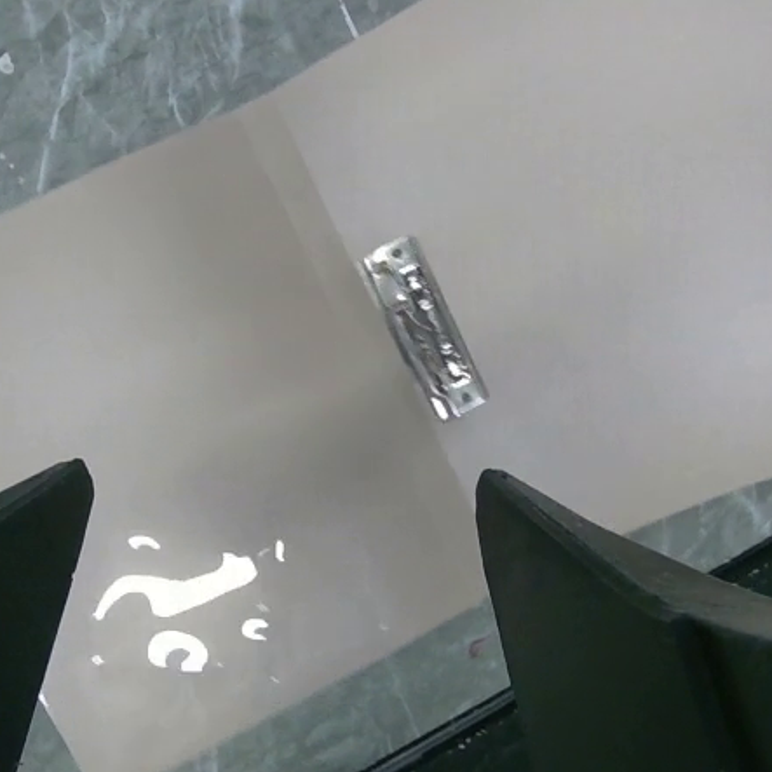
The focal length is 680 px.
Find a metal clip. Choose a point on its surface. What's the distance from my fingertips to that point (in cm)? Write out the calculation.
Where the fingertips would meet: at (278, 482), depth ~ 14.9 cm
Metal clip: at (396, 270), depth ~ 38.1 cm
Forward = object depth - fingertip depth = 38.1 - 14.9 = 23.2 cm
Right of the fingertips ~ 5.6 cm
Down from the fingertips ~ -9.1 cm
Total distance = sqrt(forward**2 + right**2 + down**2) = sqrt(23.2**2 + 5.6**2 + (-9.1)**2) = 25.5 cm
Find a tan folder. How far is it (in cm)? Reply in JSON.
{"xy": [616, 166], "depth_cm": 39.5}
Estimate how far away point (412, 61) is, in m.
0.380
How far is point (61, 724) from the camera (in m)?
0.365
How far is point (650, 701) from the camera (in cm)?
7.5
